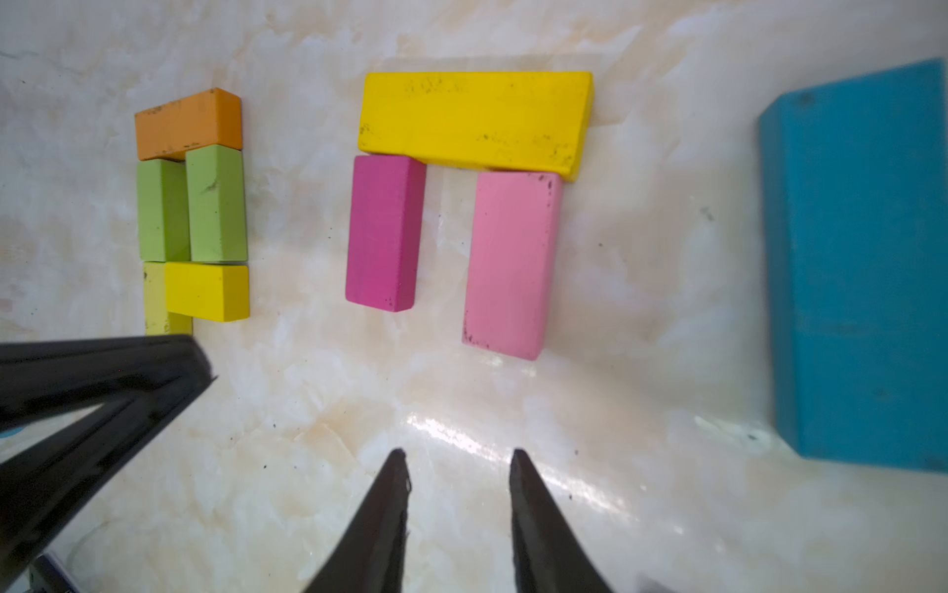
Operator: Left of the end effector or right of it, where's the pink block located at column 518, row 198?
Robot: right
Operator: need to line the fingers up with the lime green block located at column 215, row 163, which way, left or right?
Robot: left
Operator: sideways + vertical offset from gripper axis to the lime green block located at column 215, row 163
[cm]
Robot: left by 14 cm, up by 6 cm
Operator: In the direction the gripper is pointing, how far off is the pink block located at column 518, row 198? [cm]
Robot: 5 cm
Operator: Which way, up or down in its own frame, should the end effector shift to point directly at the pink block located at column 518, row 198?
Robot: up
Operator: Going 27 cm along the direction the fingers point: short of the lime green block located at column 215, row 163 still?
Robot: no
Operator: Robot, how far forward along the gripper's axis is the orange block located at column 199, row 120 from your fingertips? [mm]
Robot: 143 mm
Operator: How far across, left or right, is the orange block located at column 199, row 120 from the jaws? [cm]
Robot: left by 15 cm
